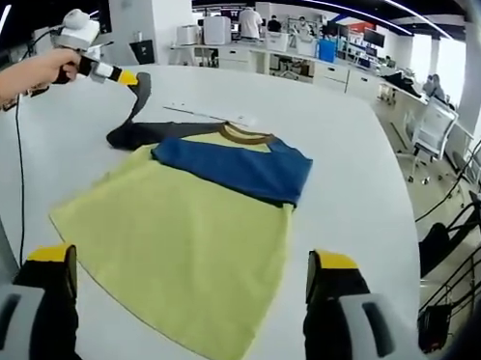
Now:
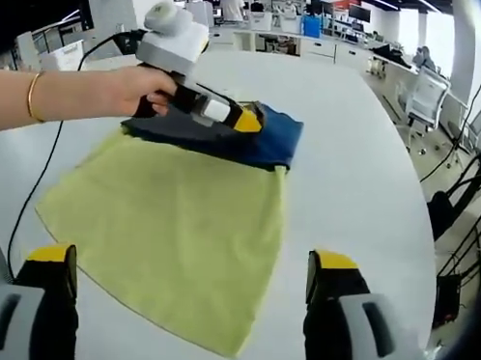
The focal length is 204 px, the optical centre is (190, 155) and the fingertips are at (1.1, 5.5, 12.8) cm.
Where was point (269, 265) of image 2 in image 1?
[272, 292]
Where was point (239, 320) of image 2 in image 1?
[241, 337]
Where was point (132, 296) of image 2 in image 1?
[148, 312]
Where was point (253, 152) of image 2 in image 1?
[263, 188]
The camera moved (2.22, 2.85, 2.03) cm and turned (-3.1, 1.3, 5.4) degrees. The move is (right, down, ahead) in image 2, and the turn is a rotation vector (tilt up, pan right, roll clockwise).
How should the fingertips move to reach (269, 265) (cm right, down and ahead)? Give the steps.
Same point in image 1: (272, 292)
Lens distortion: too large to triangulate
Estimated depth ≈ 17.1 cm
Right of the camera ≈ 8.0 cm
Down from the camera ≈ 11.0 cm
Offset = (right, down, depth) − fingertips = (8.0, 11.0, 17.1) − (1.1, 5.5, 12.8) = (6.9, 5.5, 4.3) cm
Between the fingers? no
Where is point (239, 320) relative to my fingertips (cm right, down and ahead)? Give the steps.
Same point in image 1: (241, 337)
Lens distortion: too large to triangulate
Estimated depth ≈ 13.3 cm
Right of the camera ≈ 4.4 cm
Down from the camera ≈ 14.6 cm
Offset = (right, down, depth) − fingertips = (4.4, 14.6, 13.3) − (1.1, 5.5, 12.8) = (3.3, 9.1, 0.5) cm
Between the fingers? no
